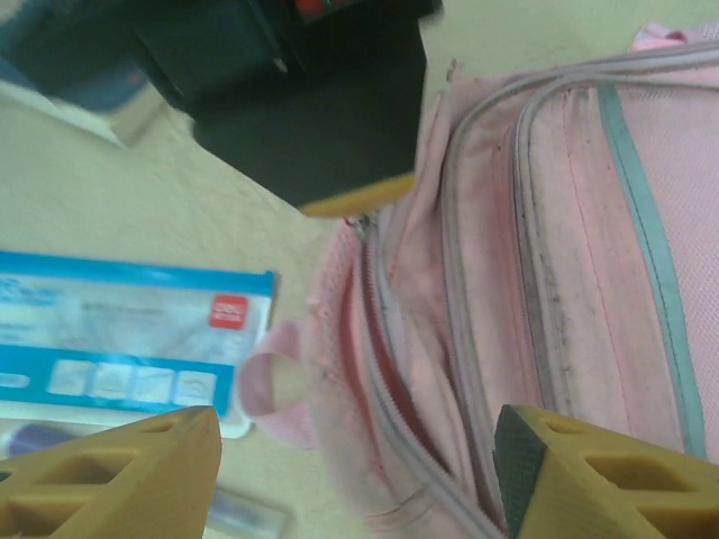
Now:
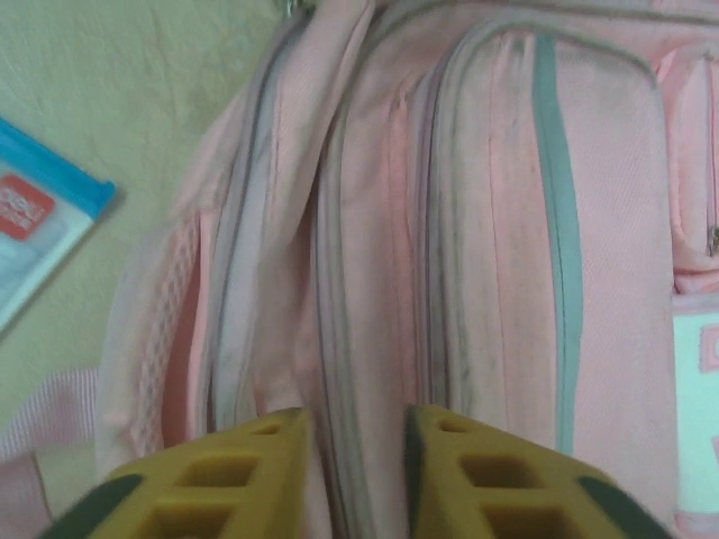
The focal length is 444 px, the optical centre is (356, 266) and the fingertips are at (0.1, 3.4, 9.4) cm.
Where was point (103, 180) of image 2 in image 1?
[262, 270]
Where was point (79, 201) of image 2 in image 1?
[258, 291]
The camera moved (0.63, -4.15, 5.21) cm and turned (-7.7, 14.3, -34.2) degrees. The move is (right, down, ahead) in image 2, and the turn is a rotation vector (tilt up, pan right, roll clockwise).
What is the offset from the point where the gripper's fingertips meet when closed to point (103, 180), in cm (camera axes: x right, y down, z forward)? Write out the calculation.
In image 1: (262, 270)
Lens distortion: small
Corrected for the turn = (262, 270) rotated by (7.7, -14.3, 34.2) degrees = (176, 117)
Shift in x = 176 − 103 = 73 px
Pixels from centre = 176 − 356 = -180 px
Depth = (focal length × move right − pixels from centre × move ahead) ÷ shift = (444 × 0.63 − (-180) × 5.21) ÷ 73 = (279.72 − (-937.8)) ÷ 73 = 1217.52 ÷ 73 = 16.7 cm
Right of the camera = (x − centre x) × depth ÷ focal length = (103 − 356) × 16.7 ÷ 444 = -9.5 cm
Down from the camera = (y − centre y) × depth ÷ focal length = (180 − 266) × 16.7 ÷ 444 = -3.2 cm
Offset = (right, down, depth) − fingertips = (-9.5, -3.2, 16.7) − (0.1, 3.4, 9.4) = (-9.6, -6.6, 7.3) cm
Between the fingers? no
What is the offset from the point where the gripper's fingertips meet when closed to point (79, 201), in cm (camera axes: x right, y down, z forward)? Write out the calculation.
In image 1: (258, 291)
Lens distortion: small
Corrected for the turn = (258, 291) rotated by (7.7, -14.3, 34.2) degrees = (159, 134)
Shift in x = 159 − 79 = 80 px
Pixels from centre = 159 − 356 = -197 px
Depth = (focal length × move right − pixels from centre × move ahead) ÷ shift = (444 × 0.63 − (-197) × 5.21) ÷ 80 = (279.72 − (-1026.37)) ÷ 80 = 1306.09 ÷ 80 = 16.3 cm
Right of the camera ≈ -10.3 cm
Down from the camera ≈ -2.4 cm
Offset = (right, down, depth) − fingertips = (-10.3, -2.4, 16.3) − (0.1, 3.4, 9.4) = (-10.4, -5.8, 6.9) cm
Between the fingers? no
